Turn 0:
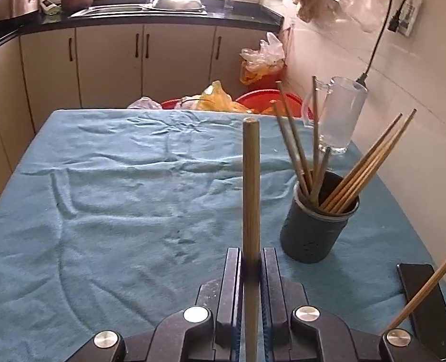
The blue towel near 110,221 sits 0.383 m from the camera.
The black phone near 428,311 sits 0.298 m from the camera.
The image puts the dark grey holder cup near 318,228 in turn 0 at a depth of 0.323 m.
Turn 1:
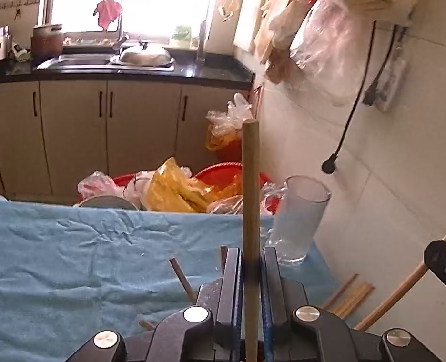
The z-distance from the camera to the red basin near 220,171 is 0.997 m.
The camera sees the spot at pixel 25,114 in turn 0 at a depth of 1.402 m.
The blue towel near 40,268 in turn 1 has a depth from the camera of 0.398 m.
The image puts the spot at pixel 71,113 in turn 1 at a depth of 1.296 m.
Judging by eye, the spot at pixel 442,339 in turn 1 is 0.328 m from the camera.
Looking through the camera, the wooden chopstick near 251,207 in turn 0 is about 0.105 m away.
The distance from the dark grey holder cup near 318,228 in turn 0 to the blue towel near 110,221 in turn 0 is 0.272 m.
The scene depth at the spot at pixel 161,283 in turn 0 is 0.324 m.
